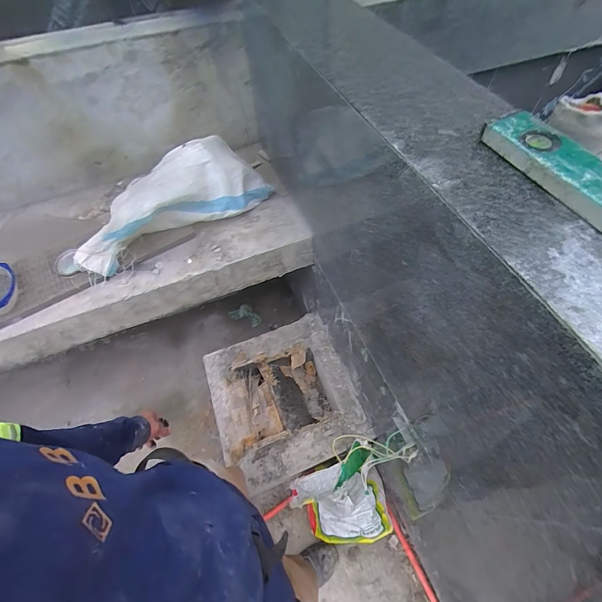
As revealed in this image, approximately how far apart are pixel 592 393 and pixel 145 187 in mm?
932

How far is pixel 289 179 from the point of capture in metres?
0.94

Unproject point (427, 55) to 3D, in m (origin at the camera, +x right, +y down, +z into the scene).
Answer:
(0.216, -0.417, 0.530)

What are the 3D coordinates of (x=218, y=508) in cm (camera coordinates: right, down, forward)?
(-10.3, 25.7, 38.7)

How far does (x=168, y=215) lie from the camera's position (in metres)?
0.82

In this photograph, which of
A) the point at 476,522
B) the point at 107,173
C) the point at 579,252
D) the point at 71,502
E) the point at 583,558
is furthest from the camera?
the point at 476,522

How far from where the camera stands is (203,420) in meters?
1.30

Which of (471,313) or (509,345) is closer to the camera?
(509,345)

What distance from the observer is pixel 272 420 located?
1023 millimetres

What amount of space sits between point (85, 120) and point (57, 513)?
1.00m

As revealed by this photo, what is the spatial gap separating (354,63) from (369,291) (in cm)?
40.3

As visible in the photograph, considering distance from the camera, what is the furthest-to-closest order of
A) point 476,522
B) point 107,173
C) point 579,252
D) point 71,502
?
point 476,522 → point 107,173 → point 579,252 → point 71,502

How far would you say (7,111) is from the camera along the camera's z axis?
77.9cm

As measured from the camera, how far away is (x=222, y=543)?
1.129 ft

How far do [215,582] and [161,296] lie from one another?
0.67 m

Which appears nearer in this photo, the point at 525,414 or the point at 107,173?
the point at 525,414

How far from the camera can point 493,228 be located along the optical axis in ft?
1.08

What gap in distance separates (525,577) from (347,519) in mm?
577

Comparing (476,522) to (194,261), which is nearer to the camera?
(194,261)

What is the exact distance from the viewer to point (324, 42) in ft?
1.84

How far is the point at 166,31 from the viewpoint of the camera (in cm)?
75.5

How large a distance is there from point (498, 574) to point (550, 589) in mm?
135

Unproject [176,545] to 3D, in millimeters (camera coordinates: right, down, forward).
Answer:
(-114, 223, 285)
